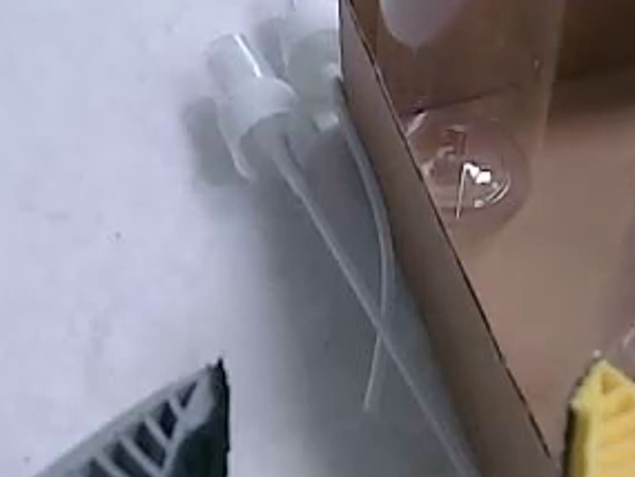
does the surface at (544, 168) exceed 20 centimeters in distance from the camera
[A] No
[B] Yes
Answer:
[B]
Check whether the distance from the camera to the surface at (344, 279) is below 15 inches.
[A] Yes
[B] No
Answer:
[A]
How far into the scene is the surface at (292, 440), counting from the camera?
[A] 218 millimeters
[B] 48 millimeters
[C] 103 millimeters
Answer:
[A]
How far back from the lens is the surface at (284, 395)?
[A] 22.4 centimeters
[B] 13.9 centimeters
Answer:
[A]
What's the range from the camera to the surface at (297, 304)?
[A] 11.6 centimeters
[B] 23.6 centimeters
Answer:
[B]
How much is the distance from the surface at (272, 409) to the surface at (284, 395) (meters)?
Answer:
0.004 meters.
